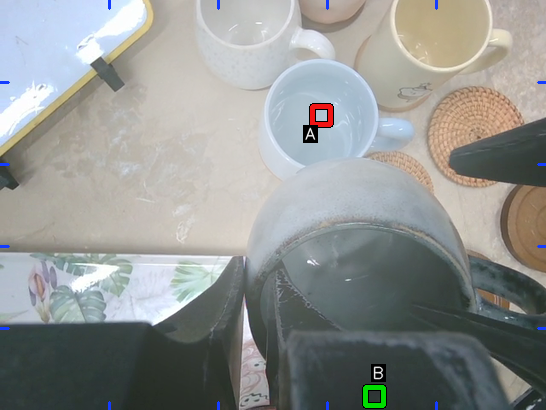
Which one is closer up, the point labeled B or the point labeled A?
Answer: That would be the point labeled B.
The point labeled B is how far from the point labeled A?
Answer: Around 33.4 cm, point to point.
